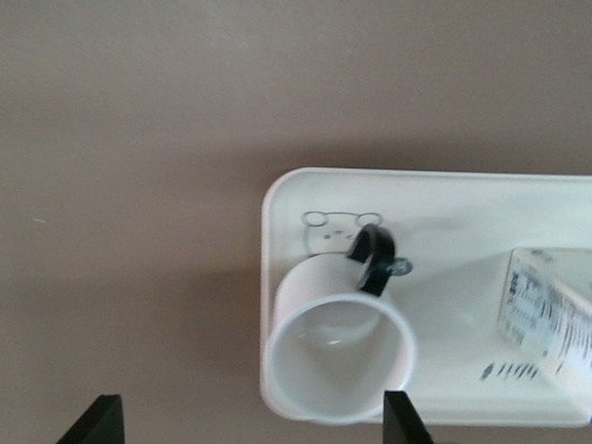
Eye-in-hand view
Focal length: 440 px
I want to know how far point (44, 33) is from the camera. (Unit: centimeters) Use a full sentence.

Point (44, 33) is at a depth of 29.9 cm.

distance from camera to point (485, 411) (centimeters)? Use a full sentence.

Point (485, 411) is at a depth of 39.0 cm.

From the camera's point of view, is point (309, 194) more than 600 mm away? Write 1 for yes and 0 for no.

0

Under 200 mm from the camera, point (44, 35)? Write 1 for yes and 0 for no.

0

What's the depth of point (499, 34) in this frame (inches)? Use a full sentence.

Seen from the camera, point (499, 34) lies at a depth of 12.0 in.

